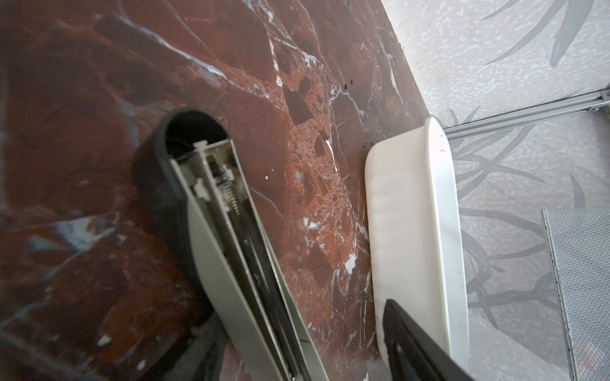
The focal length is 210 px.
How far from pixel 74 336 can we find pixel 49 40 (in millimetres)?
84

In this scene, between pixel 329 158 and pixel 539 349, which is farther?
pixel 539 349

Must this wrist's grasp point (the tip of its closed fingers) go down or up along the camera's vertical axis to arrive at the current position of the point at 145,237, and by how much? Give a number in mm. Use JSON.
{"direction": "up", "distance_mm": 34}

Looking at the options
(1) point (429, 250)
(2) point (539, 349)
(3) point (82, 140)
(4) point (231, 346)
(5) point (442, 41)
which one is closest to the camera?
(3) point (82, 140)

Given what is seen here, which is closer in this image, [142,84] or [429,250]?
[142,84]

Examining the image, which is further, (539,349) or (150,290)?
(539,349)

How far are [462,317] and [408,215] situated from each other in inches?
7.82

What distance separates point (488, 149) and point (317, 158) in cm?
74.8

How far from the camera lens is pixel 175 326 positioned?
0.083m

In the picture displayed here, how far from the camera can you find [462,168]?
691 mm

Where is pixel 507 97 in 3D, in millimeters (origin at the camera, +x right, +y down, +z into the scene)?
(545, -230, 573)

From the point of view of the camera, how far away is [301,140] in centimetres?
15.3

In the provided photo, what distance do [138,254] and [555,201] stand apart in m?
0.848

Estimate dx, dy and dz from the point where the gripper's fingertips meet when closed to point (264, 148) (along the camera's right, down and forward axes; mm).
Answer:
(-23, -73, 32)

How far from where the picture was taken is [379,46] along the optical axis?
30.8cm

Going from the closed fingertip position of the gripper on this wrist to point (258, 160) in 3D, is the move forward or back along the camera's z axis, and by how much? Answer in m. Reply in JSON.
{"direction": "forward", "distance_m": 0.028}

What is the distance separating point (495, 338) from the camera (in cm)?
56.5

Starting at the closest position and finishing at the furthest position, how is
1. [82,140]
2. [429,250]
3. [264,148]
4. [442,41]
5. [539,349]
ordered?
[82,140] < [264,148] < [429,250] < [442,41] < [539,349]

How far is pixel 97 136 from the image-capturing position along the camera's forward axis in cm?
7.1

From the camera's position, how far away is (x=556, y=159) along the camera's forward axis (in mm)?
563

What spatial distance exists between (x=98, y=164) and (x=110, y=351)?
0.057 m

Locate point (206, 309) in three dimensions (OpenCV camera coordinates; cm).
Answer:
(-4.2, 4.9, 9.3)

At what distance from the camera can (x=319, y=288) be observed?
15.3 cm

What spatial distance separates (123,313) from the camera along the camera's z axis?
0.072m

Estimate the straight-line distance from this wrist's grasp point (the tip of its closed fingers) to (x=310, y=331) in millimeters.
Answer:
61

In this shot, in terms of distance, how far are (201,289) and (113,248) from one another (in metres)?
0.032

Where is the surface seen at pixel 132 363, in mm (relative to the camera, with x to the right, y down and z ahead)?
(-58, 56, 73)
